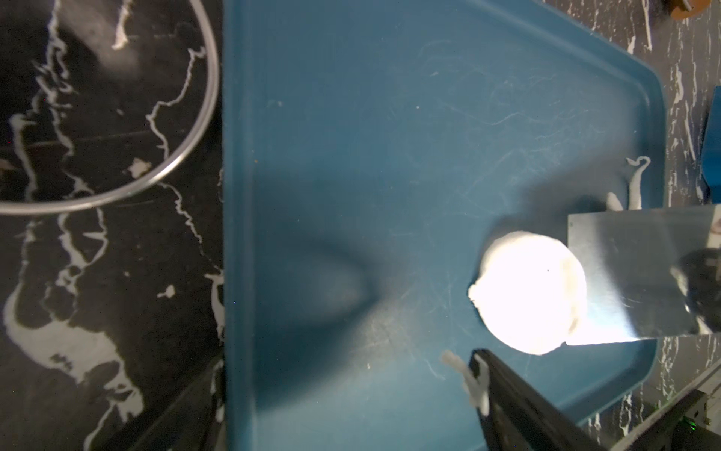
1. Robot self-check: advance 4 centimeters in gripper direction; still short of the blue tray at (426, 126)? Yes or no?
yes
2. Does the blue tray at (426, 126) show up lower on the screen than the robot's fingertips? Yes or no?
No.
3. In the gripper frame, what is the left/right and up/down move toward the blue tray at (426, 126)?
The move is 3.8 centimeters right and 7.0 centimeters up.
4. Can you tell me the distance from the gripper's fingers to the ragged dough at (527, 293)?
11.6 centimeters.
